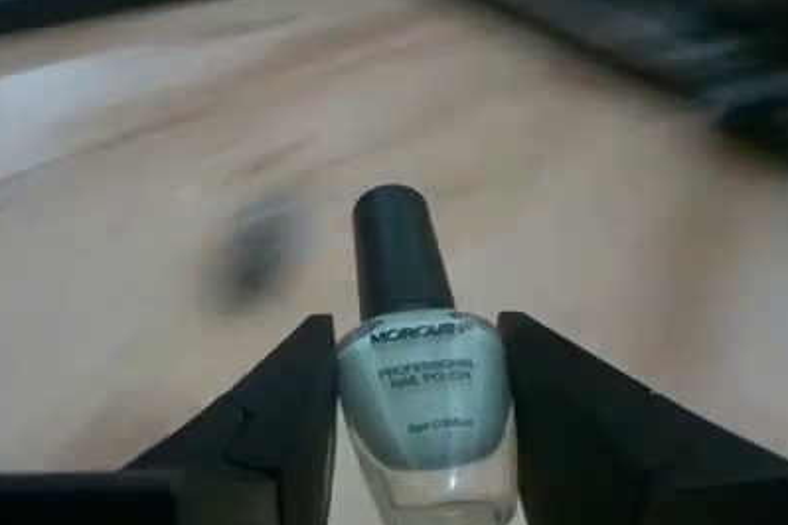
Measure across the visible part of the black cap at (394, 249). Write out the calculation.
Real size ≈ 1.5 cm
Endpoints: (356, 255), (437, 243)
Apparent size = sqrt((437 - 356)^2 + (255 - 243)^2) = 82 px
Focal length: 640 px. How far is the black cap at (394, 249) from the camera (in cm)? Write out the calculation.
Distance = focal length * real size / apparent size = 640 * 1.5 / 82 = 11.7 cm
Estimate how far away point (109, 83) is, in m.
0.318
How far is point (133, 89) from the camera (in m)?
0.320
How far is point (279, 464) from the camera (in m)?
0.061
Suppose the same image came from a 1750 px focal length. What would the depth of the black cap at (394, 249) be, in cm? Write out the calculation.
Distance = focal length * real size / apparent size = 1750 * 1.5 / 82 = 32.0 cm
